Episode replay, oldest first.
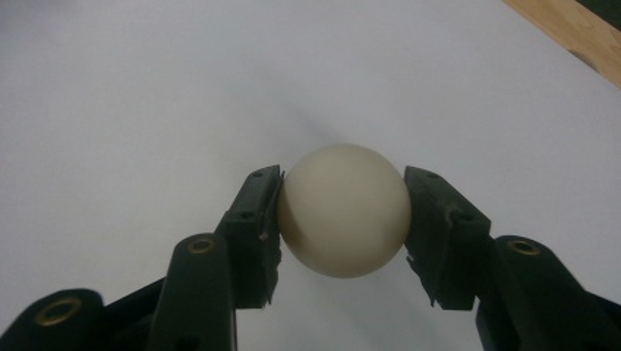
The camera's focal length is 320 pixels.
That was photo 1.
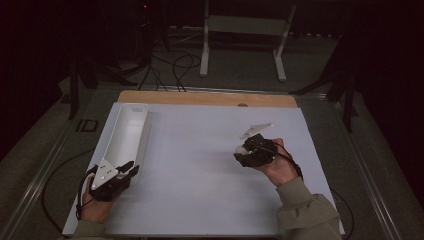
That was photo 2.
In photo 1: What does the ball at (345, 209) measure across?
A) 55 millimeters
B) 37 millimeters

B) 37 millimeters

